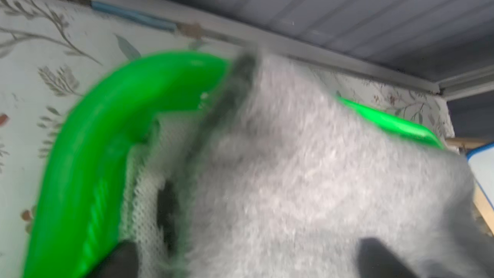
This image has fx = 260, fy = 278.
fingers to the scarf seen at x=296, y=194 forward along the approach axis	0.046 m
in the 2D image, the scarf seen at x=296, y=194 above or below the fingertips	above
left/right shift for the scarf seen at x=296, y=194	0.029 m to the right
